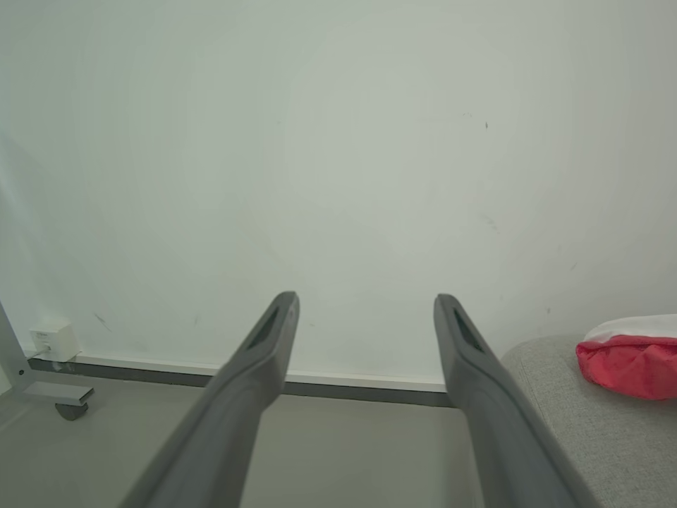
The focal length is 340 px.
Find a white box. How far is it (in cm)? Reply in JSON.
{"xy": [53, 336], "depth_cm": 81.8}
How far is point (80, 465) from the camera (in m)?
0.663
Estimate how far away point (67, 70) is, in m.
0.617
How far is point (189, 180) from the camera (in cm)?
66.6
